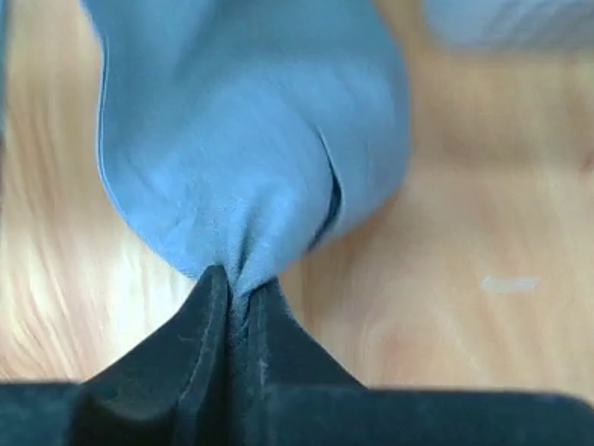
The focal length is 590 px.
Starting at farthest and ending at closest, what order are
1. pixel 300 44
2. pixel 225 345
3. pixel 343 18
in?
pixel 343 18 → pixel 300 44 → pixel 225 345

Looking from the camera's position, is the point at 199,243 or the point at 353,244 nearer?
the point at 199,243

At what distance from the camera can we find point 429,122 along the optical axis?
26.2 cm

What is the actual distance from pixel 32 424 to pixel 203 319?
0.07 meters

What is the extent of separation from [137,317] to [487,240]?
0.484 feet

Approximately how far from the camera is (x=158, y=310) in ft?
0.79

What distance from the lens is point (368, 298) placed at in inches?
9.49

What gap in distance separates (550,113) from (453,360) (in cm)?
11.7

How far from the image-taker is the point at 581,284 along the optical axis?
243 millimetres

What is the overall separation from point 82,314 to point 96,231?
0.117 feet

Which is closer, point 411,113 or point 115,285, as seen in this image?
point 115,285

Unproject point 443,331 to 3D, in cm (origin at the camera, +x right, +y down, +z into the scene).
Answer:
(5.8, 4.3, 23.7)

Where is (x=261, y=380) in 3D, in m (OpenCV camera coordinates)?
(-0.005, 0.021, 0.081)

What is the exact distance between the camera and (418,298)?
9.49 inches

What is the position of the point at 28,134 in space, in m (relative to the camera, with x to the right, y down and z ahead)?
(-0.123, -0.040, 0.261)

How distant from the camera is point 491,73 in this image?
0.879 feet

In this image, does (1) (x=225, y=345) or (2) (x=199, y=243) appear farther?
(2) (x=199, y=243)

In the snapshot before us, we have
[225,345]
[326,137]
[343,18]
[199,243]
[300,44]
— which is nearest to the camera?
[225,345]

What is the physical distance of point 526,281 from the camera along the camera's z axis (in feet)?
0.80

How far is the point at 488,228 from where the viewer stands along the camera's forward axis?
24.9 cm

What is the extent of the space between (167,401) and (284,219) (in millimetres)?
78

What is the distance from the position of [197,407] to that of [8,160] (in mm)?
228

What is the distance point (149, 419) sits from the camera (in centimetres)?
4.2
